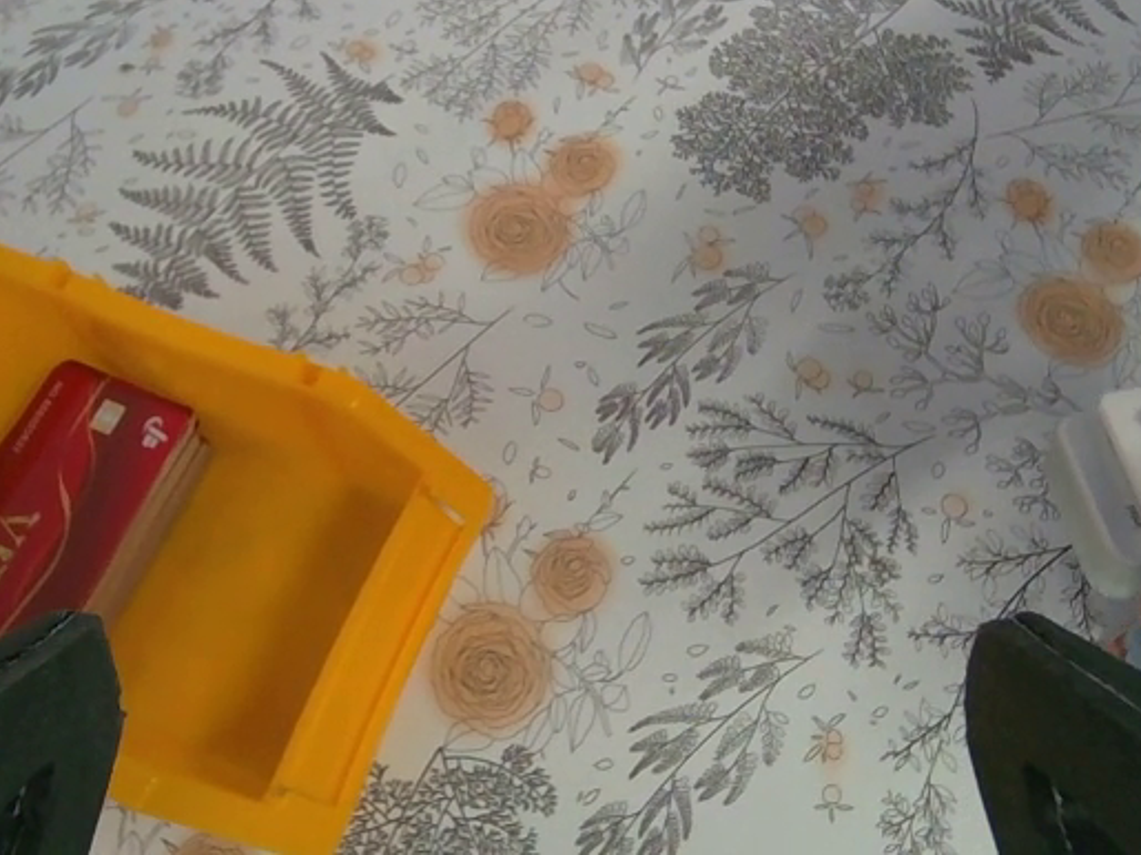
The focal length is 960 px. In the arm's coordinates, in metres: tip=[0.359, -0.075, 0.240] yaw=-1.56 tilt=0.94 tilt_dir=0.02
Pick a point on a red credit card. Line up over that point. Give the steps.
Red credit card: pixel (9, 561)
Spot straight below the gripper: (560, 790)
Error right in the image ≈ -0.171 m
Error up in the image ≈ 0.063 m
Image right, in the arm's axes = (cos(yaw), sin(yaw)) = (cos(-1.56), sin(-1.56)) = (0.011, -1.000)
Image up, in the arm's axes = (-sin(yaw), cos(yaw)) = (1.000, 0.011)
Move = error right × image right + error up × image up = -0.171 × (0.011, -1.000) + 0.063 × (1.000, 0.011) = (0.061, 0.172) m
Target = tip + move = (0.359, -0.075) + (0.061, 0.172) = (0.420, 0.097) m
Length of the move = √(0.061² + 0.172²) = 0.182 m
Lined up already (within 0.02 m)? 0.182 ≥ 0.02, so no
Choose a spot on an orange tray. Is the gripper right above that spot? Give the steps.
Orange tray: pixel (264, 634)
Spot straight below the gripper: (560, 790)
Error right in the image ≈ -0.097 m
Error up in the image ≈ 0.047 m
Image right, in the arm's axes = (cos(yaw), sin(yaw)) = (cos(-1.56), sin(-1.56)) = (0.011, -1.000)
Image up, in the arm's axes = (-sin(yaw), cos(yaw)) = (1.000, 0.011)
Move = error right × image right + error up × image up = -0.097 × (0.011, -1.000) + 0.047 × (1.000, 0.011) = (0.046, 0.098) m
Target = tip + move = (0.359, -0.075) + (0.046, 0.098) = (0.405, 0.023) m
Length of the move = √(0.046² + 0.098²) = 0.108 m
Lined up (within 0.02 m)? 0.108 ≥ 0.02, so no
